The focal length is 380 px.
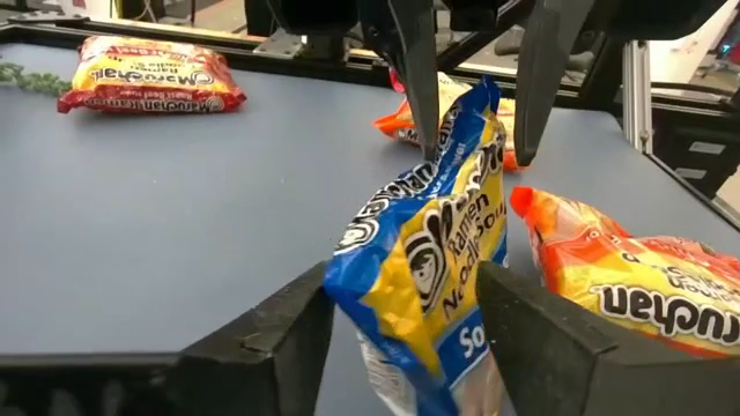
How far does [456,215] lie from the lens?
10.8 cm

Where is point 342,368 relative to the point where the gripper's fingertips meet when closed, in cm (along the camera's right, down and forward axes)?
(-2.3, 4.8, 5.2)

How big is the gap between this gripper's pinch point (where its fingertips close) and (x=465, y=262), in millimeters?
18

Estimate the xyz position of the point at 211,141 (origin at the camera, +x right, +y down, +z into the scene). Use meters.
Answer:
(-0.137, -0.059, 0.315)

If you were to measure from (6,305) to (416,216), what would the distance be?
19.6 cm

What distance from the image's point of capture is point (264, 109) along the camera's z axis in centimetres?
38.2

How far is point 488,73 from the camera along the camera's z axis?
0.517 meters

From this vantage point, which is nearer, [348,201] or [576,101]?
[348,201]

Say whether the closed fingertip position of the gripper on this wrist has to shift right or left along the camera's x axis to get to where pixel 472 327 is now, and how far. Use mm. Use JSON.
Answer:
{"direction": "right", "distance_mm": 20}

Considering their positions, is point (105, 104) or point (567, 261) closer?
point (567, 261)

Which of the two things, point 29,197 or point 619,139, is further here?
point 619,139

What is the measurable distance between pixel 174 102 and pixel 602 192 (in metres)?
0.391

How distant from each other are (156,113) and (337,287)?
13.32 inches

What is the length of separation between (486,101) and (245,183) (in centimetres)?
19.3

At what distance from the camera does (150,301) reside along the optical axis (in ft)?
0.589

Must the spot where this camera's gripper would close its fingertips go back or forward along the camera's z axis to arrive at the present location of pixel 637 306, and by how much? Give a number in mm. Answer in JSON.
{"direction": "forward", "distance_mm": 40}

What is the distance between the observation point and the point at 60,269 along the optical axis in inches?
7.41

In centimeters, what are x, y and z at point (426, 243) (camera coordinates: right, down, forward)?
(1.4, 0.8, 9.8)

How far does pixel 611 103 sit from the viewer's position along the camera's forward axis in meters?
0.482

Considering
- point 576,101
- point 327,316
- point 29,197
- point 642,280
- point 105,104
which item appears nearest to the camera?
point 327,316

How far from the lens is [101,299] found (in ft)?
0.578

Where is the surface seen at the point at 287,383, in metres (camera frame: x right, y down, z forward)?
(-0.015, 0.030, 0.065)

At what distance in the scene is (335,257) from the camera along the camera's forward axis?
0.092 m

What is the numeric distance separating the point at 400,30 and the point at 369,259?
8.4 cm

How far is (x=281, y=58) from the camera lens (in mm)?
463

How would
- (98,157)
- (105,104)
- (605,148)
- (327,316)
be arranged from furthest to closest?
1. (605,148)
2. (105,104)
3. (98,157)
4. (327,316)

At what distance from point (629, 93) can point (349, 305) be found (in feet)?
1.621
